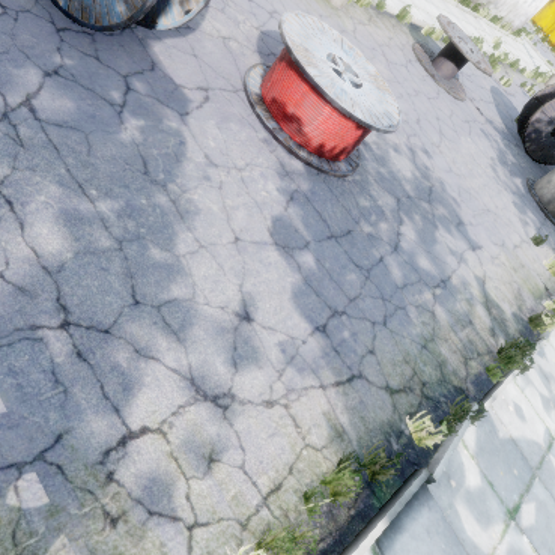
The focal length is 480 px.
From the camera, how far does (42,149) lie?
4046mm

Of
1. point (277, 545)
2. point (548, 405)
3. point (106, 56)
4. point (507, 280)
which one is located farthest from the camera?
point (507, 280)

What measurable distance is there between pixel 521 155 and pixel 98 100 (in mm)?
13100

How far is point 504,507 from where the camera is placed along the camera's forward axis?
199 inches

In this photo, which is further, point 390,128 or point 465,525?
point 390,128

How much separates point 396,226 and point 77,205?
4665 millimetres

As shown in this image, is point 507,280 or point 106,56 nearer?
point 106,56

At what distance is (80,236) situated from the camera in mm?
3774

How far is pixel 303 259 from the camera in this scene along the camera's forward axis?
536cm

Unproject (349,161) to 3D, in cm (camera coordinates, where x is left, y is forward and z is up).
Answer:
(-105, 729, 166)

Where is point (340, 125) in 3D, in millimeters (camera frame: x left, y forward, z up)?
(-802, 6423, 1920)

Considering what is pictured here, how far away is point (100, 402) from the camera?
312cm

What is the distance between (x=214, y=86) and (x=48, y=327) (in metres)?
4.15

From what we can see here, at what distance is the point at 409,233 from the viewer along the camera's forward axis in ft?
24.0

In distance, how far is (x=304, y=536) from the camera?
3.15m

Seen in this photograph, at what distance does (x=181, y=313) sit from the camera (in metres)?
3.94

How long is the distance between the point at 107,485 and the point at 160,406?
25.7 inches

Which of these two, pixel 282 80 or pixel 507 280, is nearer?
pixel 282 80

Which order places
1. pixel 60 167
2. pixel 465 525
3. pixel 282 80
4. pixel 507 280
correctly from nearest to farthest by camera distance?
pixel 60 167 < pixel 465 525 < pixel 282 80 < pixel 507 280

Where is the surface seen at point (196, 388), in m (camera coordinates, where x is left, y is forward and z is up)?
(0.63, 3.61, -0.87)

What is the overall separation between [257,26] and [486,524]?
25.3 feet

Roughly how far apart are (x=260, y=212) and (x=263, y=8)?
201 inches

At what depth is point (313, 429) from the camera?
4.08 meters
